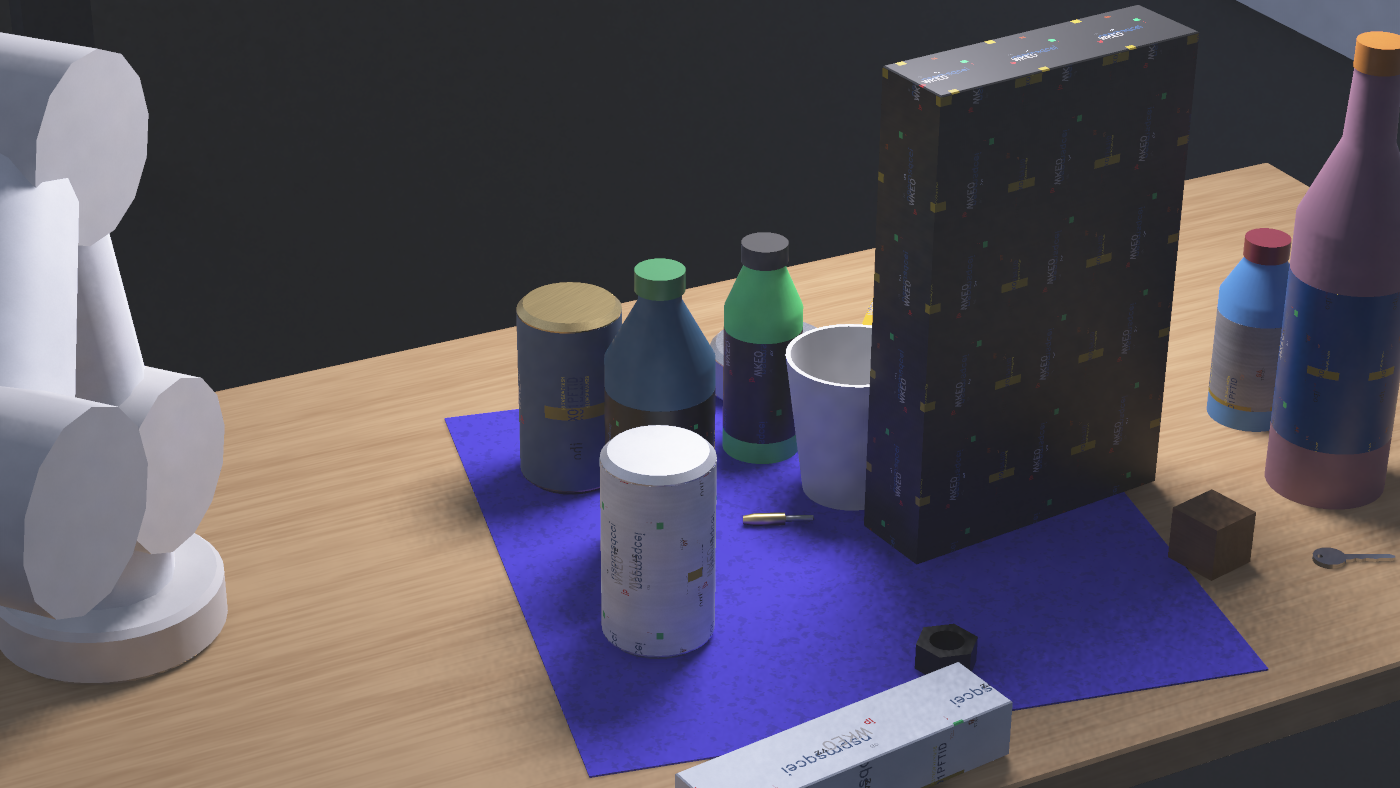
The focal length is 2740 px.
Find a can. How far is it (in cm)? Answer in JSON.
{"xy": [563, 383], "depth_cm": 169.9}
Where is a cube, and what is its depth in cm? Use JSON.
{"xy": [1211, 534], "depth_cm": 164.4}
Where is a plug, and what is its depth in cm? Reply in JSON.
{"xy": [773, 519], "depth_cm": 170.5}
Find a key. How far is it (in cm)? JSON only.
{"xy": [1340, 558], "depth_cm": 167.6}
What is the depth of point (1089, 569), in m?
1.666
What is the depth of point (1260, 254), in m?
1.777
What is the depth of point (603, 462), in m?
1.538
